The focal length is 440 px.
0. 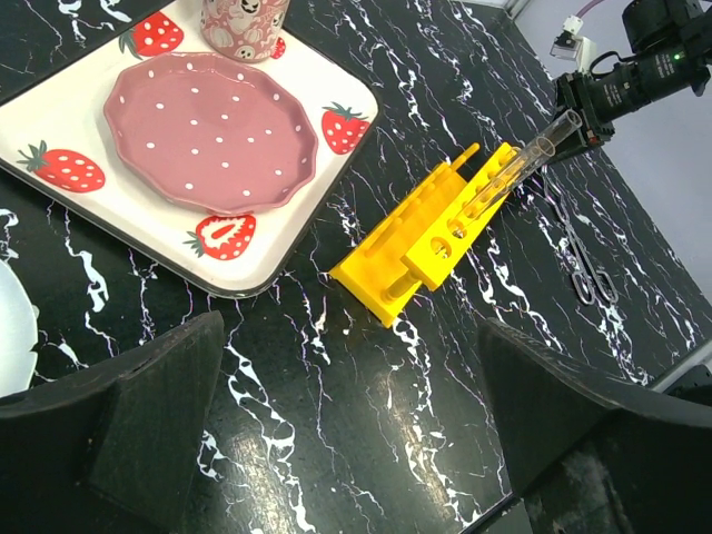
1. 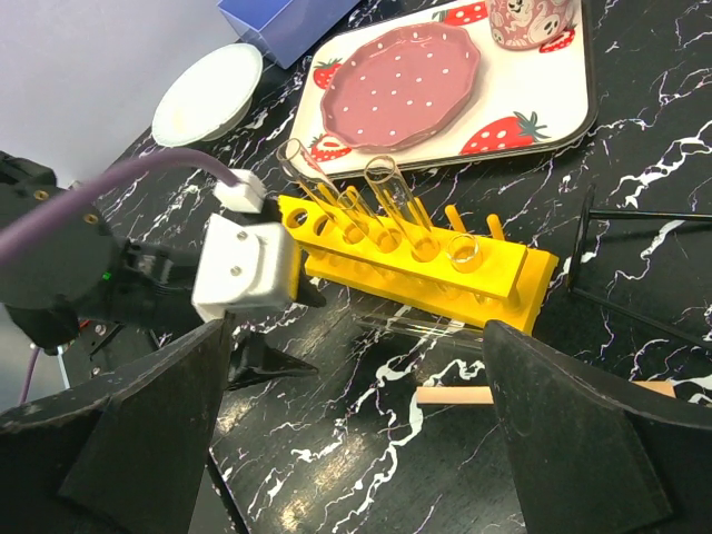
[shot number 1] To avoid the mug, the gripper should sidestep left.
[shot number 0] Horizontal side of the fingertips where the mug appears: left
